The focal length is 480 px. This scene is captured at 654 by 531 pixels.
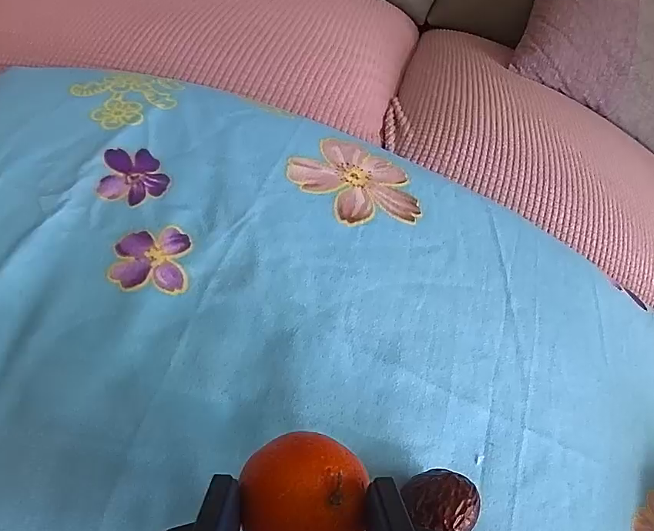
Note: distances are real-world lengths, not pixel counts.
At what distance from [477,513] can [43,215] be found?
9.87 inches

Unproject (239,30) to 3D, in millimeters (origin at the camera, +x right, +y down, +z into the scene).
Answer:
(-82, -244, 436)

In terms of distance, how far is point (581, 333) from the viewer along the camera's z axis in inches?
11.24

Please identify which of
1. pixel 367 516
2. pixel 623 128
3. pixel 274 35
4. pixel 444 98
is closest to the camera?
pixel 367 516

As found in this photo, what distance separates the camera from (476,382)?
0.232 metres

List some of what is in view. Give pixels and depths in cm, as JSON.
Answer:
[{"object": "pink-covered grey sofa", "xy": [211, 23], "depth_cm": 43.2}]

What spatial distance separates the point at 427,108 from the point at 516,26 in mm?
436

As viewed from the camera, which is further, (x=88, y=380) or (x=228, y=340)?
(x=228, y=340)

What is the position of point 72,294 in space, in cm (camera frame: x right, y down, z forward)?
(-11.5, 0.9, 19.3)

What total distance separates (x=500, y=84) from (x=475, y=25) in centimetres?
29.3

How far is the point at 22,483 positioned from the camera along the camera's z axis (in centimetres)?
13.4

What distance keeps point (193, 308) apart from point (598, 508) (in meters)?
0.240

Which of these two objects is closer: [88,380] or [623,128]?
[88,380]

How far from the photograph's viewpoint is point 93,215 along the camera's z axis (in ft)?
0.735

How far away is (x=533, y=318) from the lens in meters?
0.276

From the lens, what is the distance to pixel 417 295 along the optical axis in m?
0.256

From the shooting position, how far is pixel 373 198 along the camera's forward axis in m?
0.297

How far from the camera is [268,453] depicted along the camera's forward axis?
0.115 metres
